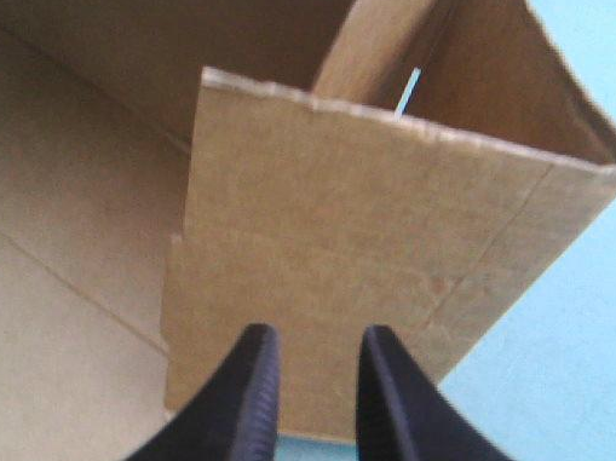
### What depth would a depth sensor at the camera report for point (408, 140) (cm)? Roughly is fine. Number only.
13

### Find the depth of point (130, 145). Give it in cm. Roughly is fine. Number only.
34

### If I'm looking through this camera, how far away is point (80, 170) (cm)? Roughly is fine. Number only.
33

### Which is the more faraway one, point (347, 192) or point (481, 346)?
point (481, 346)

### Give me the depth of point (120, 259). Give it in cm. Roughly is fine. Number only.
31

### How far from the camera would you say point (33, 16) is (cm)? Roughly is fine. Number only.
33

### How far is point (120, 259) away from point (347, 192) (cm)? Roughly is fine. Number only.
19

